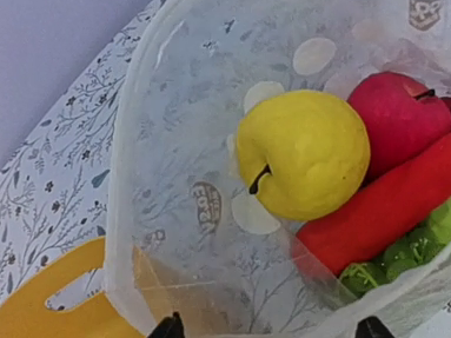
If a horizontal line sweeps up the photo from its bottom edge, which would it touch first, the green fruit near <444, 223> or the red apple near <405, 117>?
the green fruit

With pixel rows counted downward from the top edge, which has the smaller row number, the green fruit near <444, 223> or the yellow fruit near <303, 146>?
the yellow fruit

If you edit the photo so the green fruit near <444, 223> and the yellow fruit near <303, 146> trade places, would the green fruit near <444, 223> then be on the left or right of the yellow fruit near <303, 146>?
left

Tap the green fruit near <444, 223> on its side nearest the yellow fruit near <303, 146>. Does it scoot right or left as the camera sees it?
right

